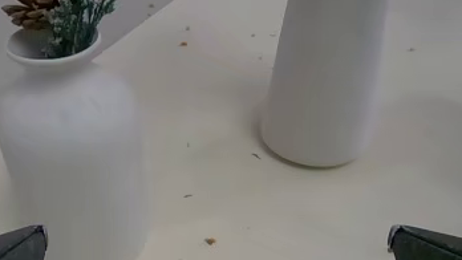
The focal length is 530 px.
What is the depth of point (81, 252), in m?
0.305
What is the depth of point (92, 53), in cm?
25.0
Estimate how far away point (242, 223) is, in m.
0.341
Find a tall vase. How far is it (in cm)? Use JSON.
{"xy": [69, 126], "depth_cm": 25.2}
